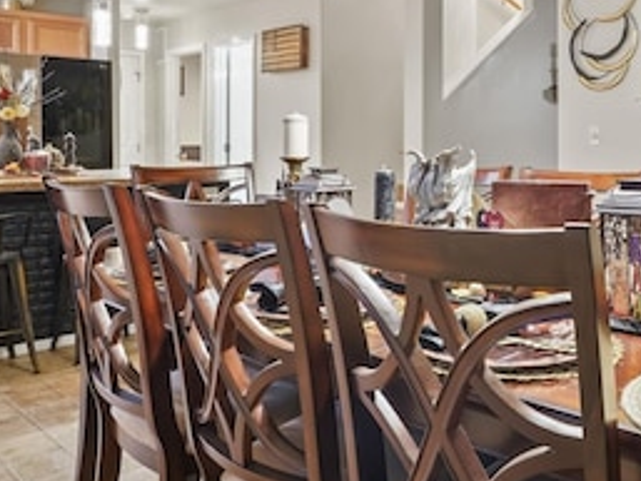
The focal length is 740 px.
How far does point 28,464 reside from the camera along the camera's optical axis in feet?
9.49

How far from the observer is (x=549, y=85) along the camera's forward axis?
6379 mm

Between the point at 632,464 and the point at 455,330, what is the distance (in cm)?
33

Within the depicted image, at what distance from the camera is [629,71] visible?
382 centimetres

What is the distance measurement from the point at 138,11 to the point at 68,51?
131 cm

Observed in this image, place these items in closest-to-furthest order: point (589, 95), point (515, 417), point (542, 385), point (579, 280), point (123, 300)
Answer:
point (579, 280)
point (515, 417)
point (542, 385)
point (123, 300)
point (589, 95)

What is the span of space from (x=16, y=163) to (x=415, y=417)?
3.91 m

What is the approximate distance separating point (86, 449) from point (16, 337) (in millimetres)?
2179

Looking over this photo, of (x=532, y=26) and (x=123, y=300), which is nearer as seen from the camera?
(x=123, y=300)

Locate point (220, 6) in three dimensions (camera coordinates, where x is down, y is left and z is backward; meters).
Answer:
(-2.32, 0.92, -7.54)

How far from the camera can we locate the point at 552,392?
3.35 ft

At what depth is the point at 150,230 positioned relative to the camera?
1481mm

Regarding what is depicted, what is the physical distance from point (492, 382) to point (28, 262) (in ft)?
12.4

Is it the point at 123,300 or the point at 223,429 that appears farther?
the point at 123,300

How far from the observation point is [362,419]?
117 cm

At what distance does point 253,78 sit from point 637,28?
427cm

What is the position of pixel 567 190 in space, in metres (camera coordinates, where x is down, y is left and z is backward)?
(-0.12, -0.59, -1.70)

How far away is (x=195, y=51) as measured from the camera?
324 inches

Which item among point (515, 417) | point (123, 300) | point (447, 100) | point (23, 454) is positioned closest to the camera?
point (515, 417)

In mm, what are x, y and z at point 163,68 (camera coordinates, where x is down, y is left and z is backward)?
(-1946, 1649, -8766)

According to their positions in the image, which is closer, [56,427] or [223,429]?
[223,429]

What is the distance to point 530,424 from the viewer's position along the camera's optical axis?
0.84 meters

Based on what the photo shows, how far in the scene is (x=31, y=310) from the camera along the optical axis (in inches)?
171
